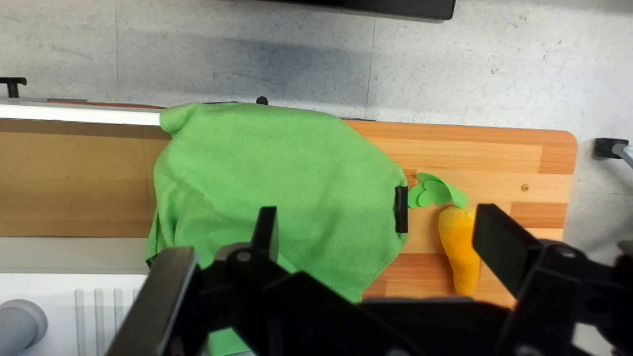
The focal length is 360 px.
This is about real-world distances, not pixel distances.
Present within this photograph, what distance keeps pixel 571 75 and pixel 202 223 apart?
1018 millimetres

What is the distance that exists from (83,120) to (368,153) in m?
0.284

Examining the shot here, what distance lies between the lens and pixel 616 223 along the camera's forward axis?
102.9 centimetres

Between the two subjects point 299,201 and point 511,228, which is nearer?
point 511,228

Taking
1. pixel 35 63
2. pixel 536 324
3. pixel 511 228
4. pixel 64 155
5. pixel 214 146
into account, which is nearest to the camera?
pixel 536 324

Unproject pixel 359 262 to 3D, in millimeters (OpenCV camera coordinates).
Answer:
(44, 87, 377)

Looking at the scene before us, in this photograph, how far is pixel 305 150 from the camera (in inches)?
14.33

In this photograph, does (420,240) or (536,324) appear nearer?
(536,324)

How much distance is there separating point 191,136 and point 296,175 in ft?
0.363

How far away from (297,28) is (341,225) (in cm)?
65.6

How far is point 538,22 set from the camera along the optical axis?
915mm

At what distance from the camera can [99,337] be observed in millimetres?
381

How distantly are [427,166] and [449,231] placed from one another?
7.0cm

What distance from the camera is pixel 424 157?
38.0 centimetres

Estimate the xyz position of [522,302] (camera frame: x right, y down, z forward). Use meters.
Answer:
(0.050, 0.030, 0.087)

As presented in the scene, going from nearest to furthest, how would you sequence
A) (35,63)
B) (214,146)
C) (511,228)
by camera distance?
(511,228) < (214,146) < (35,63)

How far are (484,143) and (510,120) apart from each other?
2.174 ft

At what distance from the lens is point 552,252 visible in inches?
4.63

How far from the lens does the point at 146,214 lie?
462mm

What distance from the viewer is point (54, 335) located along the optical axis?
1.250ft

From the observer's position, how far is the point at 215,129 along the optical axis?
35.4cm

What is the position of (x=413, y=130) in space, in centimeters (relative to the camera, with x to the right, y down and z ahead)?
(9.9, -5.0, 37.2)
